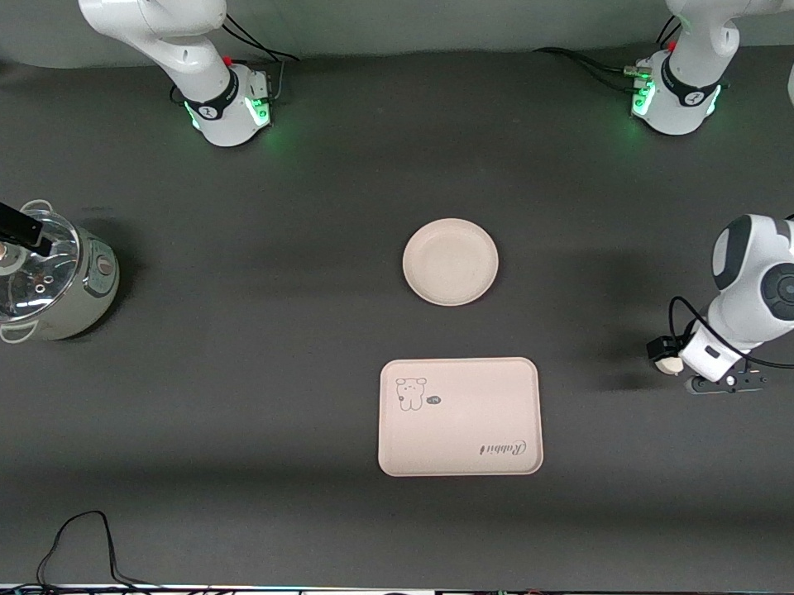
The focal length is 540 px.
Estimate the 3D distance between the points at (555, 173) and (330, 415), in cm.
71.2
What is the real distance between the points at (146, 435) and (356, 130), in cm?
78.4
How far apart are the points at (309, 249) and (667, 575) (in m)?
0.917
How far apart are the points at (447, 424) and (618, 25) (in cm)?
100.8
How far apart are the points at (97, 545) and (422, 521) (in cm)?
59.4
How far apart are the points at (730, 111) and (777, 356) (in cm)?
57.7
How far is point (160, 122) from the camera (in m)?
1.304
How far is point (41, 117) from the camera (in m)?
1.330
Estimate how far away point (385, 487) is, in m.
0.990
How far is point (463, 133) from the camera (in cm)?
124.3
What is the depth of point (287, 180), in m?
1.230
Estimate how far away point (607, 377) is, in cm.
104.1
